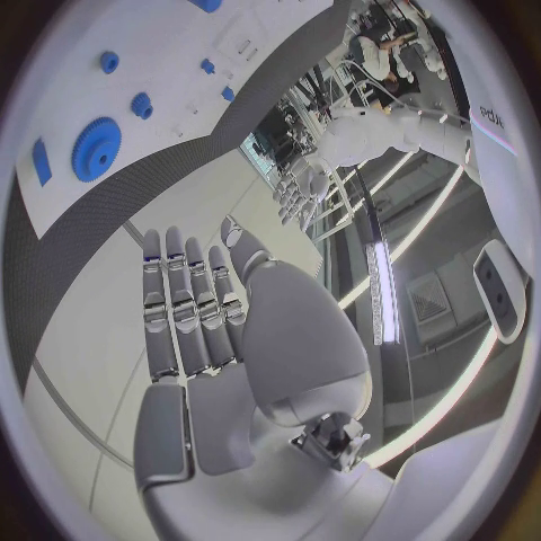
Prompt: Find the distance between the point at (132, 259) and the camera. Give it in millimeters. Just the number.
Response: 759

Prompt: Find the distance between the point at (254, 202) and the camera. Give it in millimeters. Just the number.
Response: 1451

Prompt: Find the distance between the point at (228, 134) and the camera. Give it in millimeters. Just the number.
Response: 452

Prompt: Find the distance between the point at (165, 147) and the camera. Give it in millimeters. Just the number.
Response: 215

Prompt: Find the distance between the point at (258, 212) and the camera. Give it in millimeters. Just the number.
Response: 1477

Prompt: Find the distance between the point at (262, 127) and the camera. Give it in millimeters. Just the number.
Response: 1663

